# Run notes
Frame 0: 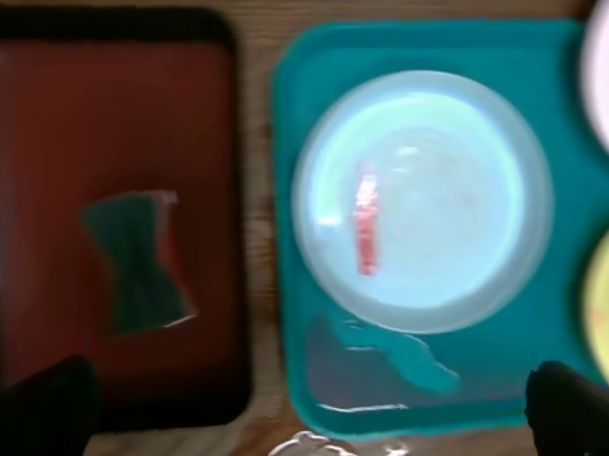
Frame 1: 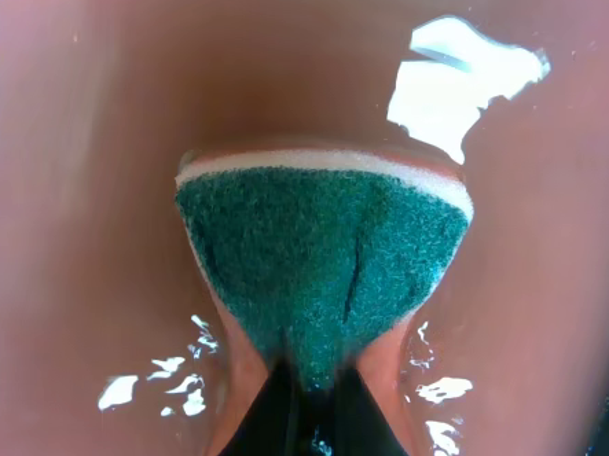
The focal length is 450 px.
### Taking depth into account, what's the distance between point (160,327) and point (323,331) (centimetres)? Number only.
4.7

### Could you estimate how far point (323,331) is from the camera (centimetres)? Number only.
8.3

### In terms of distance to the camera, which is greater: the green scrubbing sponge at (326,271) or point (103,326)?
point (103,326)

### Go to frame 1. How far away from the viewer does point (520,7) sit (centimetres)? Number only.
9.2

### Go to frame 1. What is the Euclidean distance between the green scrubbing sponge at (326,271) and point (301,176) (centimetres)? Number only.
1.8

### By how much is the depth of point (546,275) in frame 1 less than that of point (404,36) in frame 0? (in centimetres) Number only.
22.4

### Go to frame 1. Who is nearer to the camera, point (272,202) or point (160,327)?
point (272,202)

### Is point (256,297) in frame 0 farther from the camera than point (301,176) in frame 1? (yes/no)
yes

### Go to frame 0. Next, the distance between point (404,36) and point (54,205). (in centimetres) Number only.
28.0

